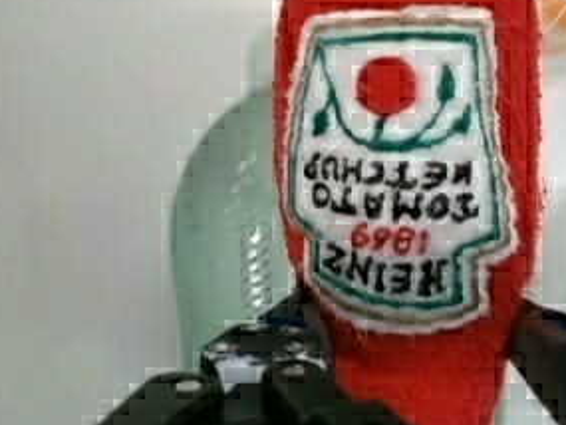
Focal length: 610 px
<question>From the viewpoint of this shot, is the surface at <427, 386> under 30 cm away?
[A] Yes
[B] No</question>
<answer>A</answer>
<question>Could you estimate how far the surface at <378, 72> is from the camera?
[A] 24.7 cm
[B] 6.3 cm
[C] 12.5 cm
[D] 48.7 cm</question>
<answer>C</answer>
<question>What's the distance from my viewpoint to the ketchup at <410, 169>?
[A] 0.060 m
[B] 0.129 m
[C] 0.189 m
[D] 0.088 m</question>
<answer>B</answer>
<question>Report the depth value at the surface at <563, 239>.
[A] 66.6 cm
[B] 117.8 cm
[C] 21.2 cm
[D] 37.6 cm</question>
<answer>D</answer>
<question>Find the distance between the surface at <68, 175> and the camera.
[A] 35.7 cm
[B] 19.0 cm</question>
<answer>A</answer>
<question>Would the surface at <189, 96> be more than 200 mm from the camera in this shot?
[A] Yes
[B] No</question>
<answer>A</answer>
